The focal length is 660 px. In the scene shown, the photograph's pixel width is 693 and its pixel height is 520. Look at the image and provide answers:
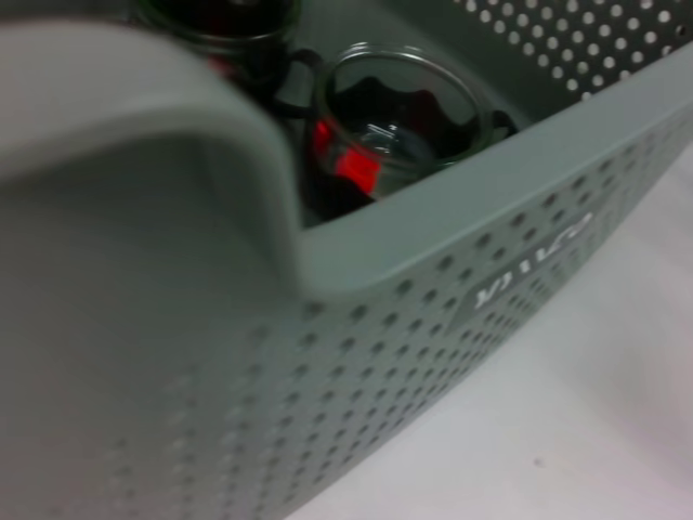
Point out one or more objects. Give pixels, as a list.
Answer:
- glass cup [395,109]

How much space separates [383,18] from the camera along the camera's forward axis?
37.3 centimetres

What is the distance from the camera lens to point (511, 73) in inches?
13.69

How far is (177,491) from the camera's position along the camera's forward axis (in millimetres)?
120

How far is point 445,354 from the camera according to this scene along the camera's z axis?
0.174 metres

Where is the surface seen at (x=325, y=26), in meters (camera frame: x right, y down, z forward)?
(-0.007, -0.129, 0.361)

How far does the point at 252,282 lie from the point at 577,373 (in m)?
0.219

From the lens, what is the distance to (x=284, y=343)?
0.327 feet

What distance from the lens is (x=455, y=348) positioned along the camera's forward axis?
178mm

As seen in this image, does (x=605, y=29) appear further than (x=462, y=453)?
Yes

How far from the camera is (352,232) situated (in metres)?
0.082

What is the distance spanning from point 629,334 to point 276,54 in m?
0.195

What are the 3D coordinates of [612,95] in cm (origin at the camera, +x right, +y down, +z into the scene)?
(4.6, -2.8, 11.2)

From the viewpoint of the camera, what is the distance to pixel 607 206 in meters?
0.185

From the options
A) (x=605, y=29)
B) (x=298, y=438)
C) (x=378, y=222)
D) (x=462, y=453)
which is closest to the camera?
(x=378, y=222)

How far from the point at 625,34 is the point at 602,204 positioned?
0.162 meters

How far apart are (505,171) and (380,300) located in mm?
30
